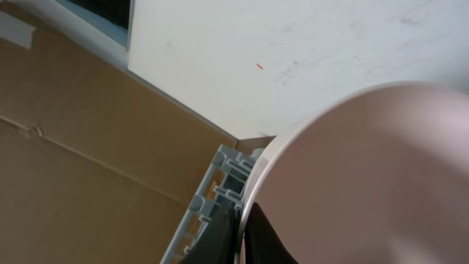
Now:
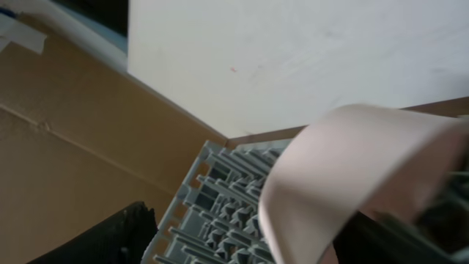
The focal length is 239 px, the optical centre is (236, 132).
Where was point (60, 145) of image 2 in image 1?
[55, 152]
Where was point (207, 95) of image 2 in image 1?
[221, 94]
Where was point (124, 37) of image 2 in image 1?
[124, 28]
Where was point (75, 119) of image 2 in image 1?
[71, 123]
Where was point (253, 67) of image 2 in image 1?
[286, 64]
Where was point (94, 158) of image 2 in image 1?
[94, 166]
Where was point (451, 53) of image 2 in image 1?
out of view
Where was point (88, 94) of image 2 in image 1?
[84, 94]
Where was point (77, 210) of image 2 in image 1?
[77, 224]
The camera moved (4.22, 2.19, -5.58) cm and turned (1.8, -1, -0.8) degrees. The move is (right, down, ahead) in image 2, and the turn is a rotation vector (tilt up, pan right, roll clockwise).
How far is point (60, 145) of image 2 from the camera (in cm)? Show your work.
In image 1: (55, 152)
Lens distortion: small
Corrected for the turn = (55, 152) rotated by (-1.8, 1, 0.8) degrees = (61, 157)
Parallax in y = 157 - 145 = 12 px
Pixels from centre = 157 - 132 = 25 px
Depth = (focal length · move down - pixels from centre · move ahead) / parallax = (239 · 2.19 - 25 · (-5.58)) / 12 = (523.41 - (-139.5)) / 12 = 662.91 / 12 = 55.2 cm
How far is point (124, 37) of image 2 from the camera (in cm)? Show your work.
In image 1: (124, 28)
Lens distortion: small
Corrected for the turn = (124, 28) rotated by (-1.8, 1, 0.8) degrees = (132, 36)
Parallax in x = 132 - 124 = 8 px, too small to triangulate
Depth ≈ 57.9 cm
